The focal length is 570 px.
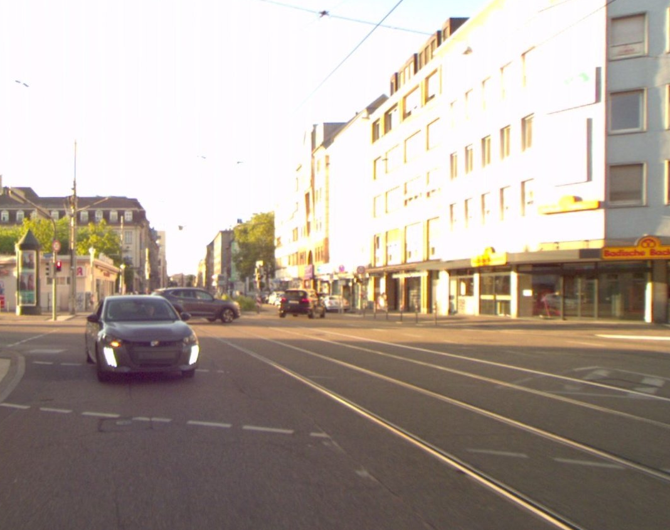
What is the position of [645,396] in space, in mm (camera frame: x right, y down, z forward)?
(4450, 2051, 10426)

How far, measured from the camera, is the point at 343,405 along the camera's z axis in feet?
27.3

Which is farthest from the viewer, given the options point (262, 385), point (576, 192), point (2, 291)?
point (2, 291)

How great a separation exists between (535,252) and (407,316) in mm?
9381

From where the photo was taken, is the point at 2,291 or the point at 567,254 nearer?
the point at 567,254

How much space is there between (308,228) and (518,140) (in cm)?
4236

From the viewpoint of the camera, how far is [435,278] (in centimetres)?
4146

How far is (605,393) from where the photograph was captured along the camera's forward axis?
1065 cm

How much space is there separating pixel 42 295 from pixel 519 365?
3358cm

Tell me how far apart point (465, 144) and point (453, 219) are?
4.36 metres

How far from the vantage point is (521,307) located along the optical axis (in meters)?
31.6

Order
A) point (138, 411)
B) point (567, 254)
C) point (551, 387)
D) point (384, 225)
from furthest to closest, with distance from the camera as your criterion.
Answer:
point (384, 225)
point (567, 254)
point (551, 387)
point (138, 411)

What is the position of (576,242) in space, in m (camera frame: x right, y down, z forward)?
(9.72, -0.86, 29.04)

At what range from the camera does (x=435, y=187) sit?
40.7 meters

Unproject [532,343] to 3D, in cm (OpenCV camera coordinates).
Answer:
(556, 247, 1986)

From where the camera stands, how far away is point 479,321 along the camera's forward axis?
31386 millimetres

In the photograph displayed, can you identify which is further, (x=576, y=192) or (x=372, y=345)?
(x=576, y=192)

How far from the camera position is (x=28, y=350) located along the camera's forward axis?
14111 mm

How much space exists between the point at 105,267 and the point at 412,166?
2587 centimetres

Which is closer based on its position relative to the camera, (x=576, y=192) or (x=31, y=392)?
(x=31, y=392)

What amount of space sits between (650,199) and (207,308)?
18593 millimetres

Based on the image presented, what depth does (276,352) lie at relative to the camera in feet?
49.3

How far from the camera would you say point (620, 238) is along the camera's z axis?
2827 cm
